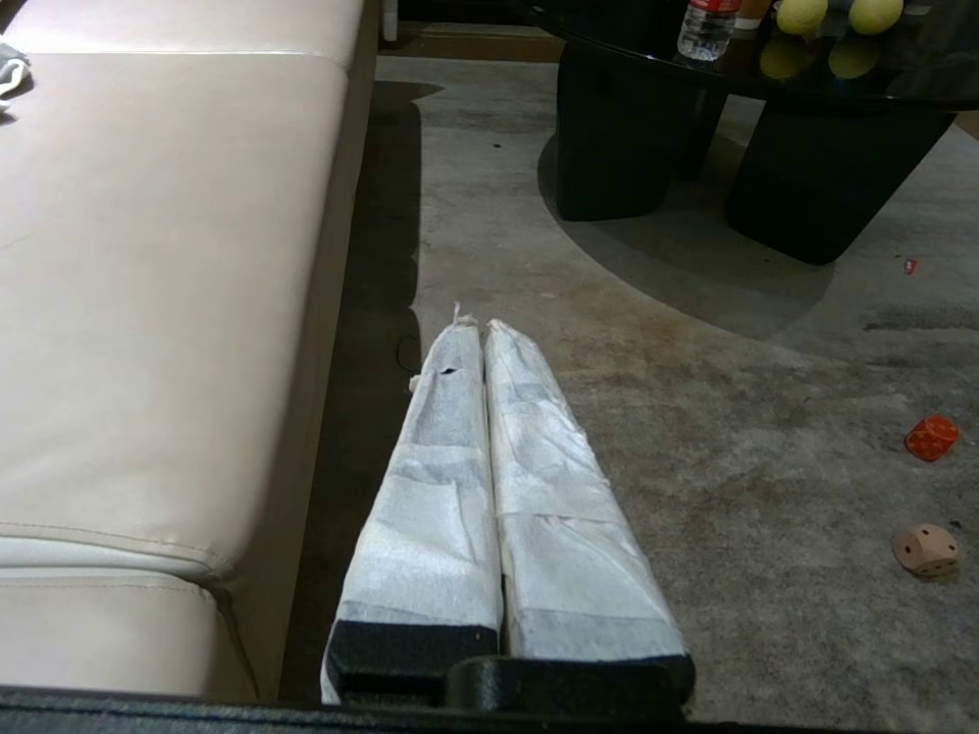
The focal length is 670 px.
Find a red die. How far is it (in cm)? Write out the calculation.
Location: (931, 437)
Endpoints: (915, 456), (949, 419)
Size in pixels = sqrt((949 - 915)**2 + (456 - 419)**2) = 50 px
Actual size ~ 6.9 cm
Depth = focal length * actual size / size in pixels = 670 * 6.9 / 50 = 92.5 cm
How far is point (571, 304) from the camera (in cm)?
121.1
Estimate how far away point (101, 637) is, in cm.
32.6
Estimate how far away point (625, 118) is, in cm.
122.6
